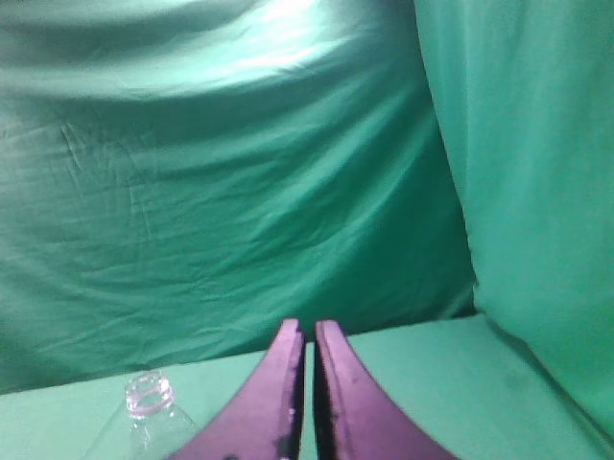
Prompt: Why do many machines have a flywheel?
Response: A flywheel stores rotational energy and helps keep the machine's speed steady.

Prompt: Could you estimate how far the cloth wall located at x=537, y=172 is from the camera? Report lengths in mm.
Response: around 410mm

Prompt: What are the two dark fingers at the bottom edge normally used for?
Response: Gripping and picking things up

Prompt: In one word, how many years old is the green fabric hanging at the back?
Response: Unknown

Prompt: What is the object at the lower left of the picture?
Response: It is a clear plastic bottle with a whitish cap.

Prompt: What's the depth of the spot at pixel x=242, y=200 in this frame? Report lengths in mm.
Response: around 717mm

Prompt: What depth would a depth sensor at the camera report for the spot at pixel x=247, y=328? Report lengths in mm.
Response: around 744mm

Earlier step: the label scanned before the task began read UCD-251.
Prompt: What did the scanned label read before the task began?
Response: UCD-251

